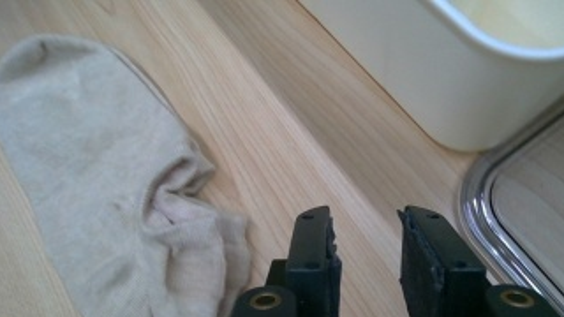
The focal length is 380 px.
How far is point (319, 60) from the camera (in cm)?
20.5
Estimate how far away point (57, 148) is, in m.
0.198
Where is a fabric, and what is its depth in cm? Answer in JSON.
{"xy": [148, 250], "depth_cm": 17.9}
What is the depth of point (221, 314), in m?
0.169
